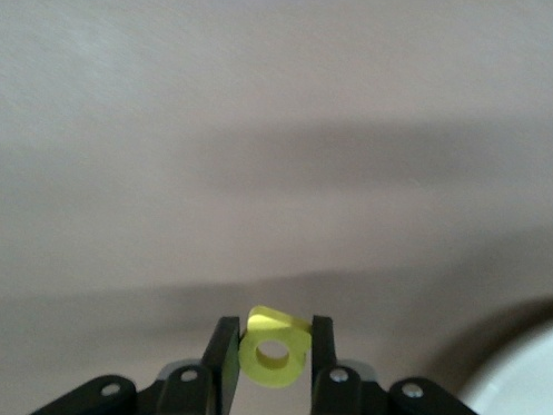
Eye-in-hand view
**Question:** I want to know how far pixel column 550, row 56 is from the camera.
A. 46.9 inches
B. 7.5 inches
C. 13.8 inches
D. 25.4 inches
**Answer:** B.

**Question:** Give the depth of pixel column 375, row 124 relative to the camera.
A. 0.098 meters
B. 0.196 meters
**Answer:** B.

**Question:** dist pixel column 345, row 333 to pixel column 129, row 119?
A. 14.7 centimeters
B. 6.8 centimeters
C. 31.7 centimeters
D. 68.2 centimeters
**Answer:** A.

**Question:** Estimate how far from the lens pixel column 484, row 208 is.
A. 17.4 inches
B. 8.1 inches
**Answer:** B.

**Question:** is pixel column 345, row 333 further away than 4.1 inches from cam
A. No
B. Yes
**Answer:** B.

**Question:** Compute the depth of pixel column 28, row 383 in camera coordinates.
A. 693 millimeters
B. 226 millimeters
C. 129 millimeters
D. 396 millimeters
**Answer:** B.

